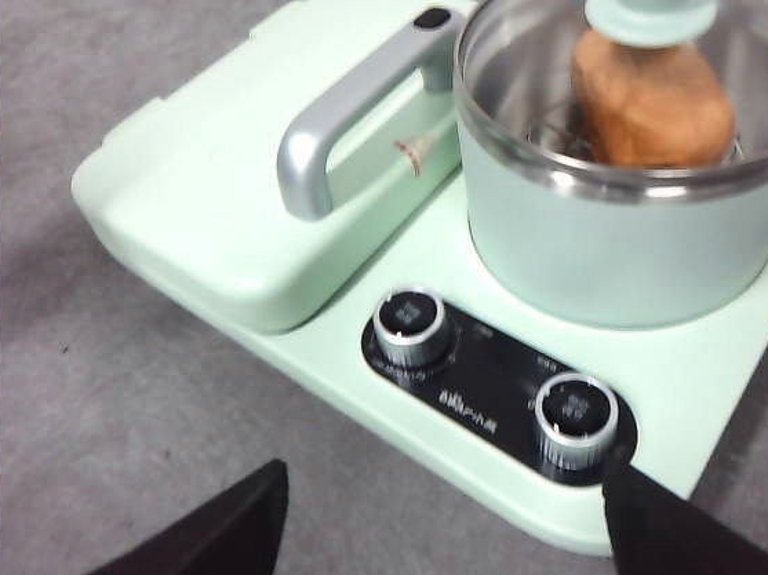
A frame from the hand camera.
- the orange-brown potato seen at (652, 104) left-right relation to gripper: Right
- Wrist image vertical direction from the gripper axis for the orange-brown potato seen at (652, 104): Up
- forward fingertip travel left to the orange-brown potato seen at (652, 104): 16 cm
